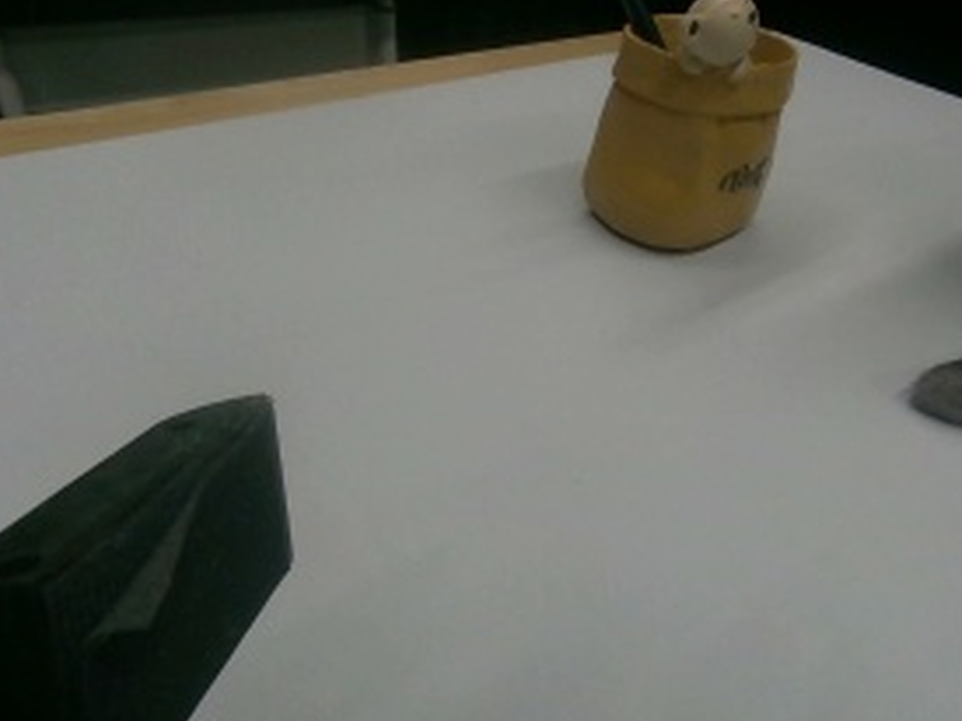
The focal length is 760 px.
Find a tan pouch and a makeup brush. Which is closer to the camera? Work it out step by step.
Tan pouch: at (687, 127), depth ≈ 29.4 cm
Makeup brush: at (960, 393), depth ≈ 25.7 cm
Comparison: 25.7 < 29.4
Answer: makeup brush
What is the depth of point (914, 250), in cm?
36.0
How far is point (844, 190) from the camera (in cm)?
40.4
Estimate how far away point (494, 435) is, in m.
0.229
